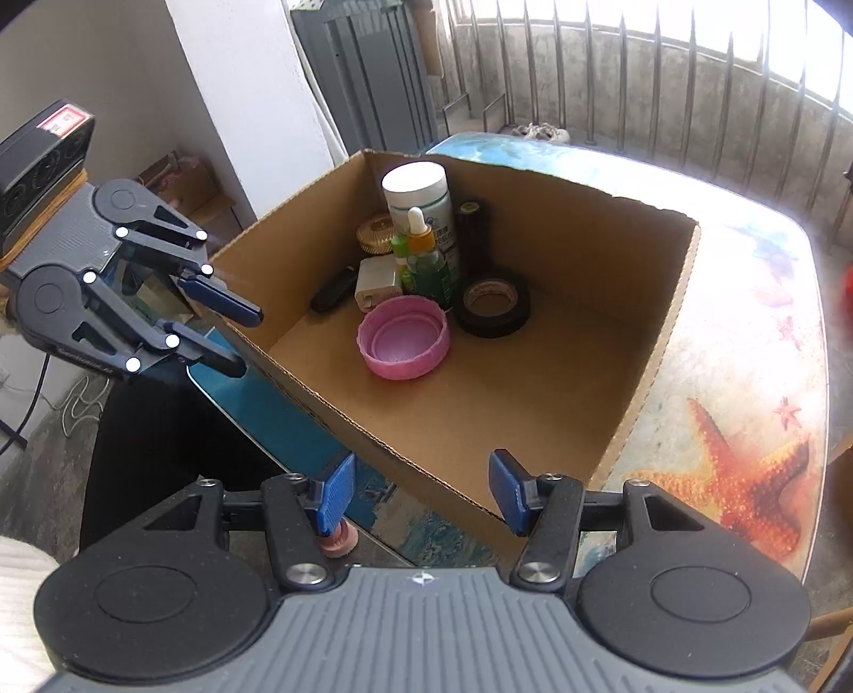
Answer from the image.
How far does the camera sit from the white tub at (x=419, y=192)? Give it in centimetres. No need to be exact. 27
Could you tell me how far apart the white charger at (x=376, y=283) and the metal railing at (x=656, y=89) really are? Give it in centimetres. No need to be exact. 149
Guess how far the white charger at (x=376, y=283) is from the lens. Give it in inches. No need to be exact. 13
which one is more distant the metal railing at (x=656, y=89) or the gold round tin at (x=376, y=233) metal railing
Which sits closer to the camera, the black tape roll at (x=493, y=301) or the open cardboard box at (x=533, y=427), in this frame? open cardboard box
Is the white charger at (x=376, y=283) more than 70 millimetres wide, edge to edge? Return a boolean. false
